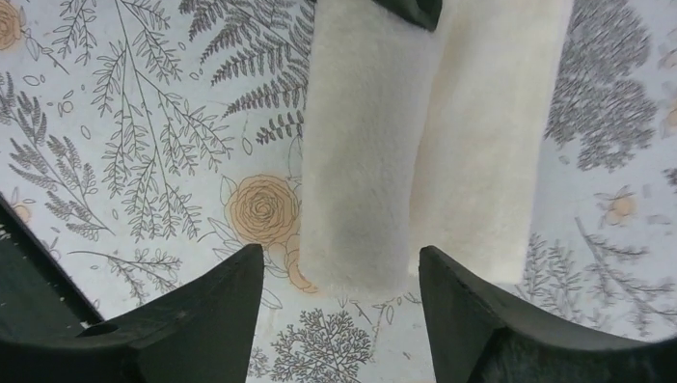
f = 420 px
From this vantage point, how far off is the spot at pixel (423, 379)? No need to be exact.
about 23 cm
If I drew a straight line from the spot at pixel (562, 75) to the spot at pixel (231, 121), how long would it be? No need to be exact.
about 17 cm
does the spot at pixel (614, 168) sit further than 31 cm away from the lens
no
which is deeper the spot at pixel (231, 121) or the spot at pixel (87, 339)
the spot at pixel (231, 121)
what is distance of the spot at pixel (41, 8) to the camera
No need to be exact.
about 22 cm
